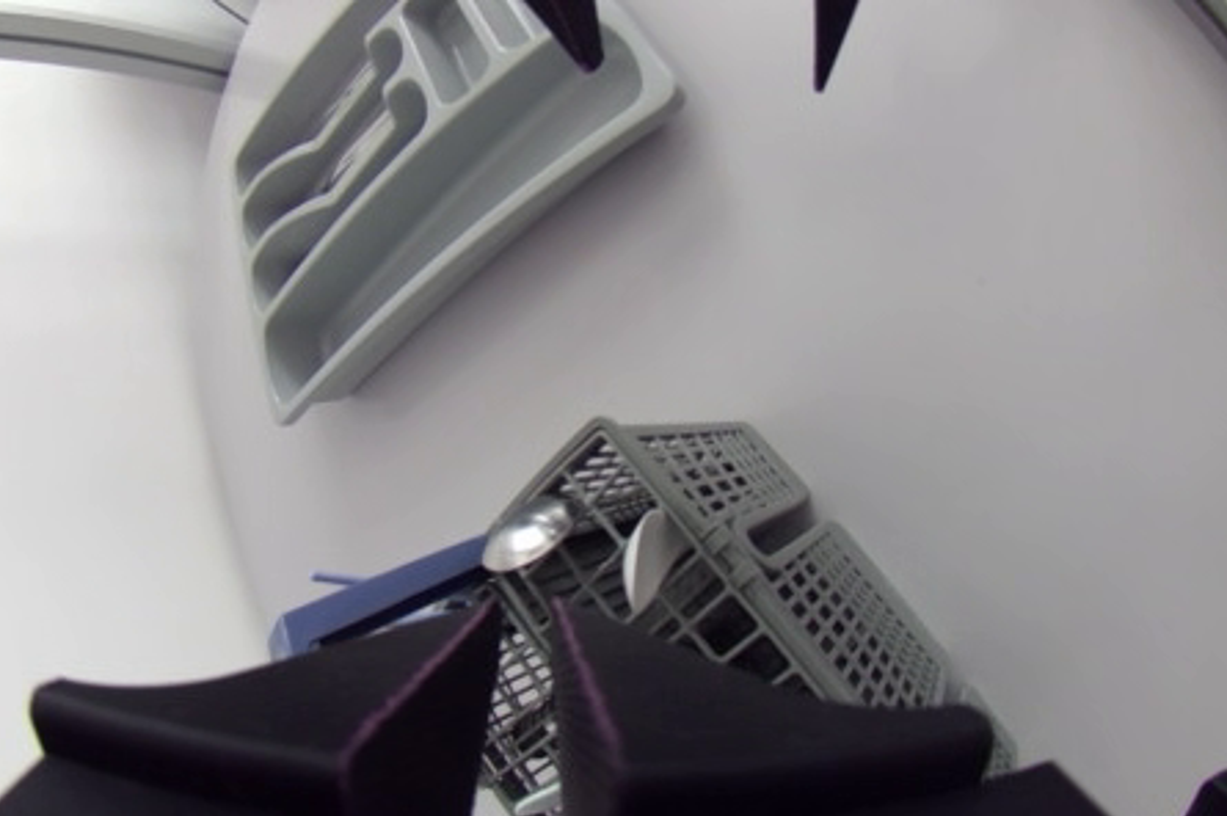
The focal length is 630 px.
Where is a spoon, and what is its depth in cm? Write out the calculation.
Position in the image: (525, 538)
Endpoints: (485, 568), (565, 509)
Size in the image = sqrt((565 - 485)^2 + (568 - 509)^2) = 99 px
Real size: about 2.9 cm
Depth = focal length * real size / size in the image = 630 * 2.9 / 99 = 18.5 cm
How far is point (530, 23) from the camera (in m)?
0.328
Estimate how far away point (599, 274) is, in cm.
32.2
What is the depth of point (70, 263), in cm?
62.7
